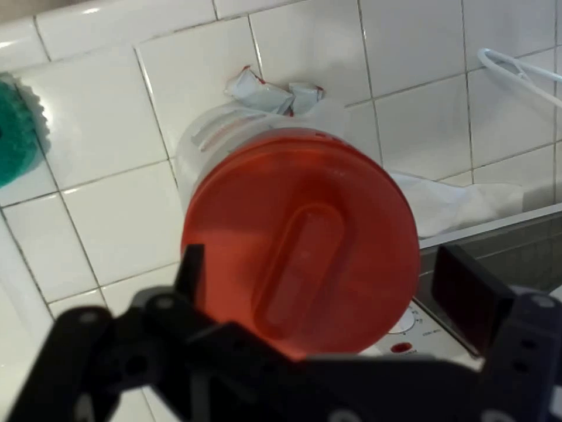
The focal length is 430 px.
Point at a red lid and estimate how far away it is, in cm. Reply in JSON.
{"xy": [299, 215], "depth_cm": 19.1}
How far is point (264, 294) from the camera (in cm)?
20.3
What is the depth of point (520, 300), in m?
0.117
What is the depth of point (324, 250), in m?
0.193
